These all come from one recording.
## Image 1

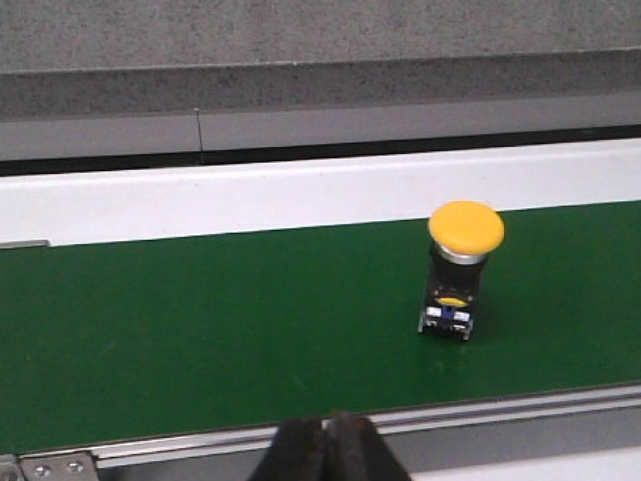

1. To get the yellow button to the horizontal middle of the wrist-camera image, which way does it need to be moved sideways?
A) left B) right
A
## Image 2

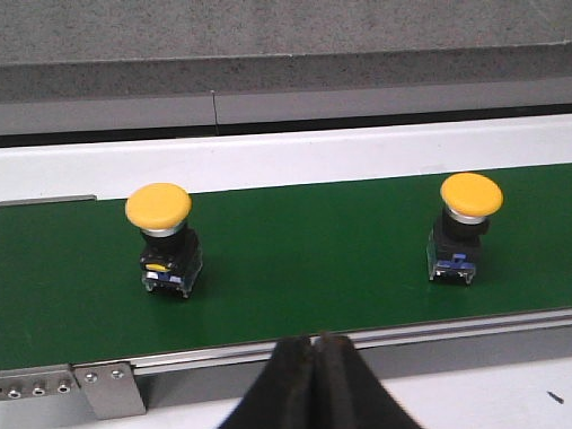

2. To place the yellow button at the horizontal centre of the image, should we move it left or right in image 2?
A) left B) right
B
